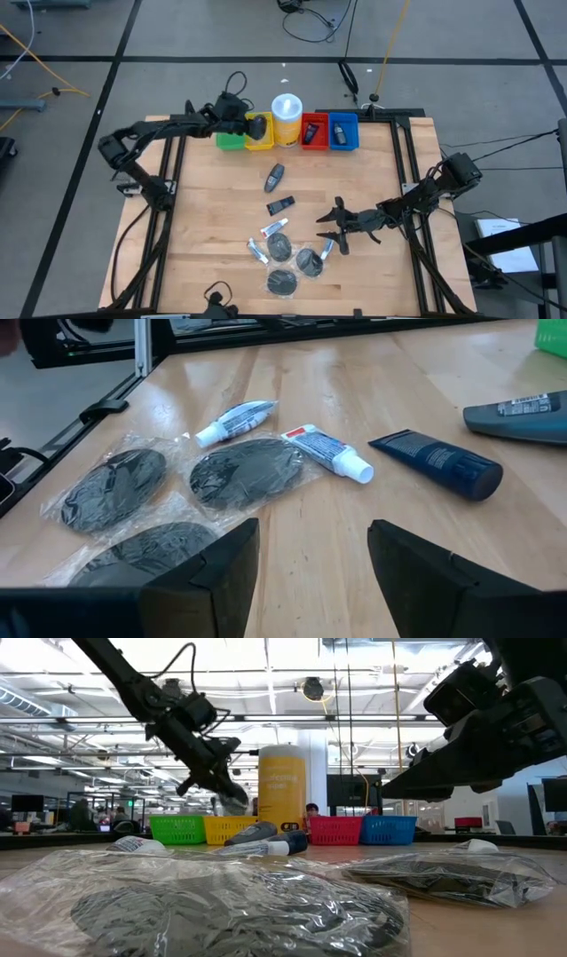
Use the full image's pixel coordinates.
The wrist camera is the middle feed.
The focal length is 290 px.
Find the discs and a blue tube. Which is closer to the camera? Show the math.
Discs: pixel (245, 470), depth ≈ 24.4 cm
Blue tube: pixel (438, 460), depth ≈ 20.9 cm
Compare the depths: 20.9 < 24.4
Answer: blue tube
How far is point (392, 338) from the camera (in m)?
0.50
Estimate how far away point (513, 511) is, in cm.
19.5
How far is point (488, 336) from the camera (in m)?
0.46
